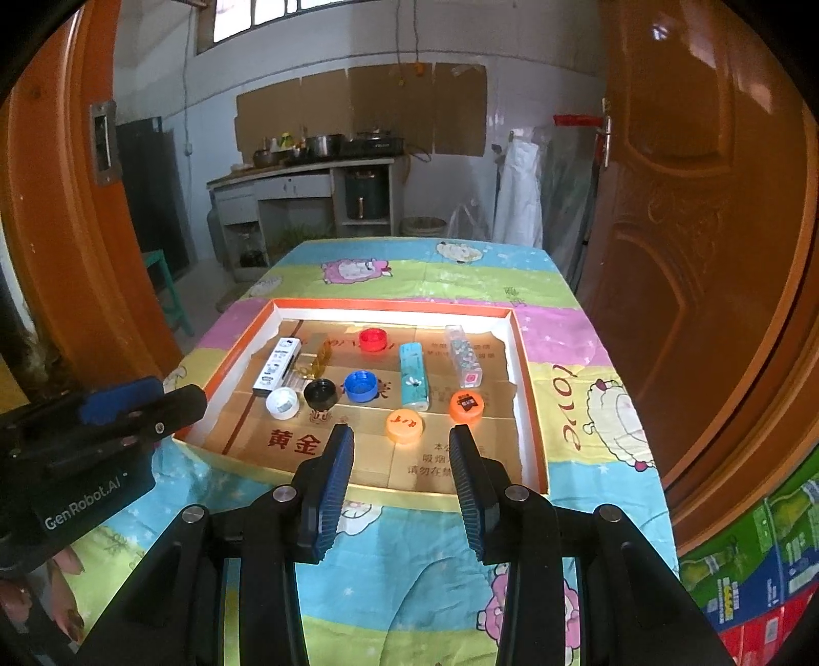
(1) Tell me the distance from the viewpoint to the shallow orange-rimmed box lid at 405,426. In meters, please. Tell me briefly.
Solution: The shallow orange-rimmed box lid at 405,426 is at a depth of 0.248 m.
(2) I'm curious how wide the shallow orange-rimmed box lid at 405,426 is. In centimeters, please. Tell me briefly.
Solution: The shallow orange-rimmed box lid at 405,426 is approximately 3.0 cm in width.
